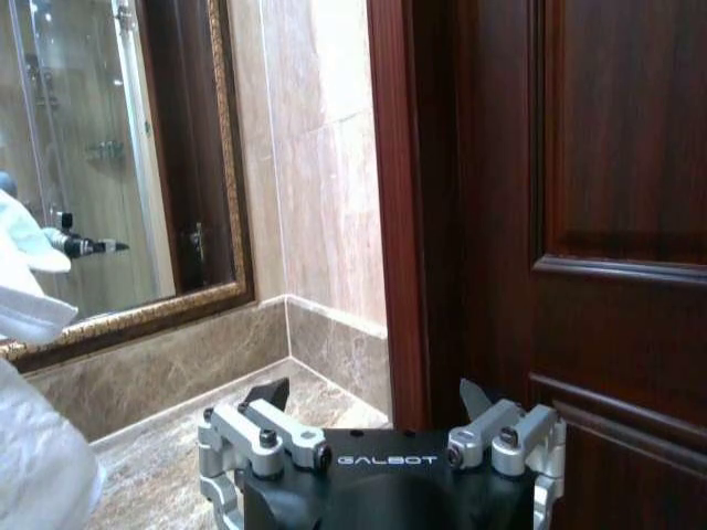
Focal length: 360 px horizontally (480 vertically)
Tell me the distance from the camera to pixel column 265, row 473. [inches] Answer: 4.5 in
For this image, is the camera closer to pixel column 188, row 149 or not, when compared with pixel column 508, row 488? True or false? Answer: false
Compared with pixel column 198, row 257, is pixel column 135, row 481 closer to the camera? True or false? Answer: true
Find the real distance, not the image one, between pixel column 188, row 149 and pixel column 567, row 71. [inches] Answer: 65.4 in
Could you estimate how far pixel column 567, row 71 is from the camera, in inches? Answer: 17.9 in
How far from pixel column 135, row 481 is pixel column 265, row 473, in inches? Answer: 22.9 in
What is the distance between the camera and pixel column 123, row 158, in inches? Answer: 82.7 in
